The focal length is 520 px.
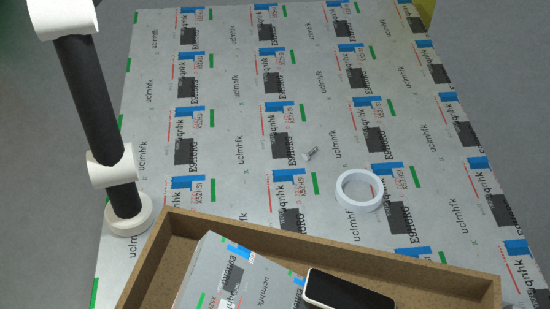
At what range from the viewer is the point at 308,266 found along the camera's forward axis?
966 mm

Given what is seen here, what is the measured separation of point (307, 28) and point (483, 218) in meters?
0.717

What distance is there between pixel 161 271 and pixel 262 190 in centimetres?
26.2

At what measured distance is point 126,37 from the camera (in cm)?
269.0

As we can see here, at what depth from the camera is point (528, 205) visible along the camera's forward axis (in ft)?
6.549

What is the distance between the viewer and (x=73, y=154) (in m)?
2.157

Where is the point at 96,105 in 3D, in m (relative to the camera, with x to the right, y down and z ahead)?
(-0.273, -0.076, 0.801)

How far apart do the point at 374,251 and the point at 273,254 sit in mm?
192

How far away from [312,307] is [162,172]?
1.414 ft

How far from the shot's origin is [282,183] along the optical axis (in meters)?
1.098

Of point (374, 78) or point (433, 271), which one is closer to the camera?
point (433, 271)

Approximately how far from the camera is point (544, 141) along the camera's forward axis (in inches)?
87.29

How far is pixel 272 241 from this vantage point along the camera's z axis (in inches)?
37.35

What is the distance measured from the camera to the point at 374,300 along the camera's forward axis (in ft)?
2.922

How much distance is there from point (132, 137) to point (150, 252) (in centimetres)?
36.0

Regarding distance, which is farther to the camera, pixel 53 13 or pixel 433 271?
pixel 433 271

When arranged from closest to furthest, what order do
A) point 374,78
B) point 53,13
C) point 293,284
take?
point 53,13 → point 293,284 → point 374,78

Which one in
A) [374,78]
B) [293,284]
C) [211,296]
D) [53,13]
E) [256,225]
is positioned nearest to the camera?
[53,13]

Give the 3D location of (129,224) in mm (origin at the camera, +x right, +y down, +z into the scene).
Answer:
(-275, 132, 986)

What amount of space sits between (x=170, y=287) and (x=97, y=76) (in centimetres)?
39.5

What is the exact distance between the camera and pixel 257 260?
0.863 metres

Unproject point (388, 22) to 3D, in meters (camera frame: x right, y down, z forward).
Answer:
(0.321, -0.373, 1.484)
